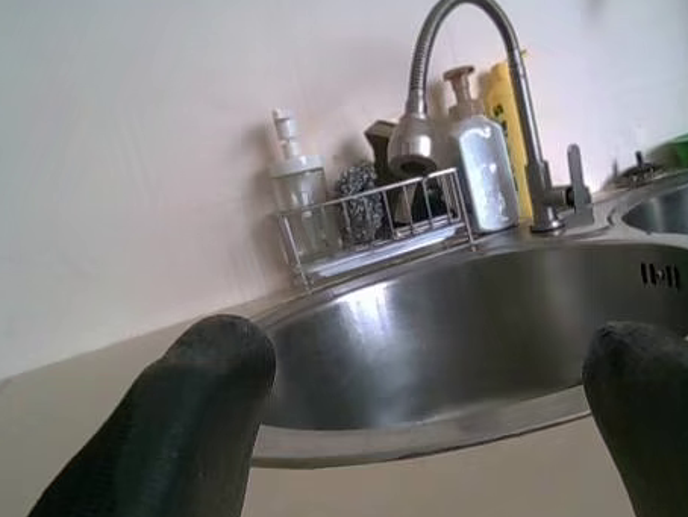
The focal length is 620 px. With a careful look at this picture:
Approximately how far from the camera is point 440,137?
0.70 meters

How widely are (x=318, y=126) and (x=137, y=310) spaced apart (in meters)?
0.27

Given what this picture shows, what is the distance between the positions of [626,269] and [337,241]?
28.5cm

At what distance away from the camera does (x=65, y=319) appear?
0.62m

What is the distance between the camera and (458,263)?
0.61m

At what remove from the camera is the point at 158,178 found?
25.00 inches

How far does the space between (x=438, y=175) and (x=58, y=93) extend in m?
0.38

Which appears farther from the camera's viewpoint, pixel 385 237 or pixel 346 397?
pixel 385 237

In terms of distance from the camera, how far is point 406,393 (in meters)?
0.59

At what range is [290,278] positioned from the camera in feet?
2.19

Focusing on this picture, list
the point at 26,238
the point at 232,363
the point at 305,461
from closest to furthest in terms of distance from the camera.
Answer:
1. the point at 232,363
2. the point at 305,461
3. the point at 26,238

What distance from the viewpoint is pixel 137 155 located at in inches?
24.76

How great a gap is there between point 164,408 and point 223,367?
13 millimetres

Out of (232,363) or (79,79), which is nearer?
(232,363)

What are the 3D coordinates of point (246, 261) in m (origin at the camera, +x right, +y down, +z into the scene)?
(-0.102, 0.004, 0.661)

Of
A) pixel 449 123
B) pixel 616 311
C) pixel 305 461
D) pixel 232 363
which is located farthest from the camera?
pixel 449 123

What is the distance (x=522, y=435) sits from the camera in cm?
22.8

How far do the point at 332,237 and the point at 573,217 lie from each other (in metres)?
0.26

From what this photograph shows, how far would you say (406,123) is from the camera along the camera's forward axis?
1.515ft

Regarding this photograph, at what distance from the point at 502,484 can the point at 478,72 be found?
0.61m

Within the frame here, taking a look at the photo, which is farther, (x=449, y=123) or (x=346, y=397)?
(x=449, y=123)

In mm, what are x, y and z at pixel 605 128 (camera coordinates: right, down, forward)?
(339, -169, 778)

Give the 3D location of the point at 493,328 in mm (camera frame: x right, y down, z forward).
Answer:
(149, 69, 602)
